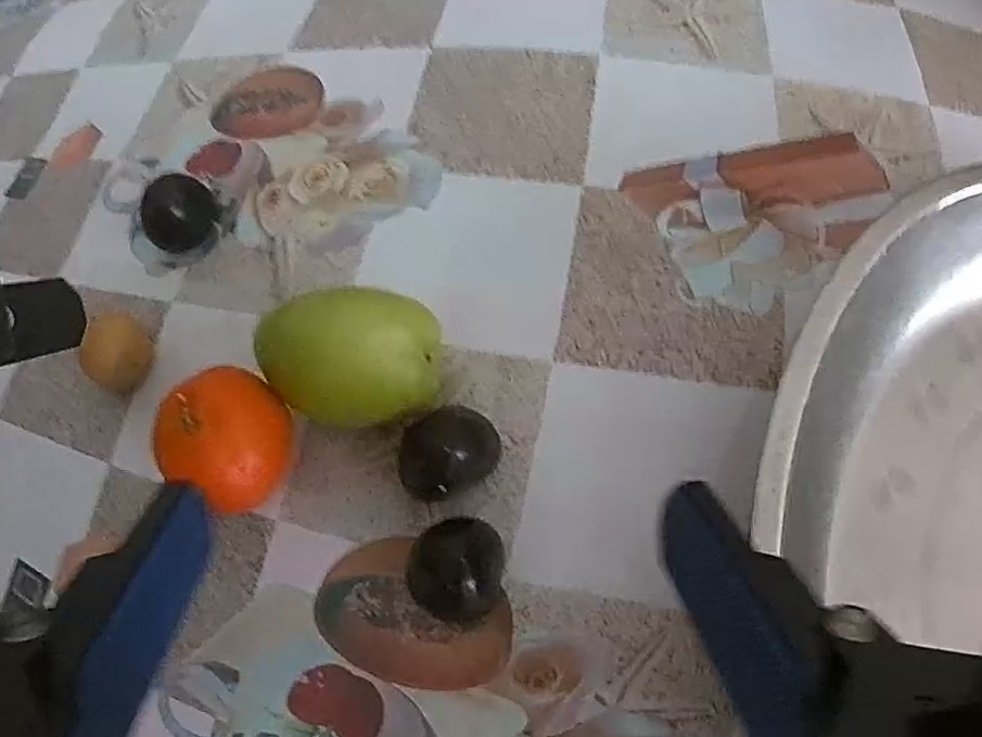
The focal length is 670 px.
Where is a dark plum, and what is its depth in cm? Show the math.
Pixel: (457, 570)
Edges: (405, 570), (504, 570)
Span in pixels = 504 - 405 = 99 px
Actual span ~ 2.3 cm
Depth = focal length * actual span / span in pixels = 670 * 2.3 / 99 = 15.6 cm
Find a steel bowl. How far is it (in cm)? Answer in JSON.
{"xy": [974, 261], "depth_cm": 15.3}
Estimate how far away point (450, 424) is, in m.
0.16
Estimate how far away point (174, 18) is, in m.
0.31
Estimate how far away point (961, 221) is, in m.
0.15
